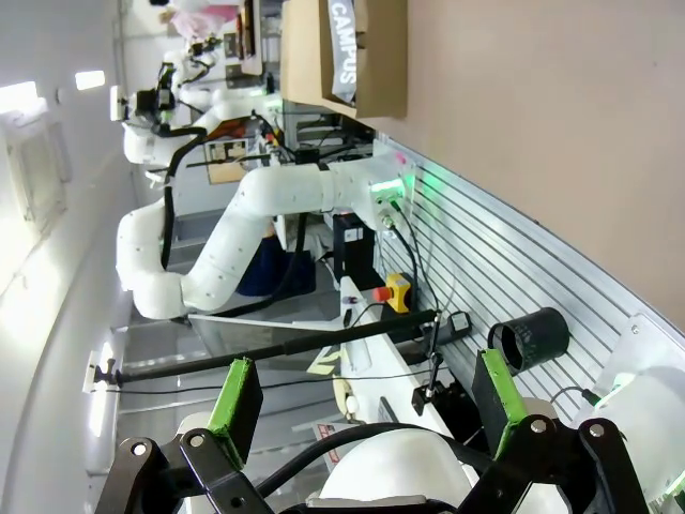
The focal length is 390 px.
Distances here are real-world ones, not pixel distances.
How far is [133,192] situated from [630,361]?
18.308ft

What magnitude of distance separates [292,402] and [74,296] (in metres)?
2.036

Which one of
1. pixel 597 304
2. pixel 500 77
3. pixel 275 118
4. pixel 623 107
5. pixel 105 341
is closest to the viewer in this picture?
pixel 623 107

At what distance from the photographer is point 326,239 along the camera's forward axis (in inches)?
113.62

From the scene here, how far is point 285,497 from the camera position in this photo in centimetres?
230.7

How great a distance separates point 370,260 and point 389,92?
191.5 centimetres

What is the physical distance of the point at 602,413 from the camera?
12.58 inches

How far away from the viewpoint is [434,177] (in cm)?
80.5

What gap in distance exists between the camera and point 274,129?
7.507 ft

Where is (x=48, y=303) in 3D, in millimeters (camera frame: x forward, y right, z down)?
(2179, -2056, 273)

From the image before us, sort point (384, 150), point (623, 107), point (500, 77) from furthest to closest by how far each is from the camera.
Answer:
point (384, 150), point (500, 77), point (623, 107)

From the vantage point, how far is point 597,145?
26.9cm

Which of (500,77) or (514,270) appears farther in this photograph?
(514,270)

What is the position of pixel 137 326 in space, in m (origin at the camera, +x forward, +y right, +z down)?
(3.777, -2.208, 0.661)

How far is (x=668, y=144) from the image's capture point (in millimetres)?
202

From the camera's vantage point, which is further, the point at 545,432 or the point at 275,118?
the point at 275,118

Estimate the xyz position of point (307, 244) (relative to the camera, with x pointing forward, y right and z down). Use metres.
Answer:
(2.914, -0.262, -0.149)

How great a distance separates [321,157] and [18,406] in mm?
2392

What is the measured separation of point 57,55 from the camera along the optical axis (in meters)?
2.391

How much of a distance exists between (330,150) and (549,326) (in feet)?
6.961

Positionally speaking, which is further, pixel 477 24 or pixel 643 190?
pixel 477 24

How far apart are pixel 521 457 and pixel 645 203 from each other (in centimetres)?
26.1

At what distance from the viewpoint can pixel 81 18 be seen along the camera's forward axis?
9.171 feet
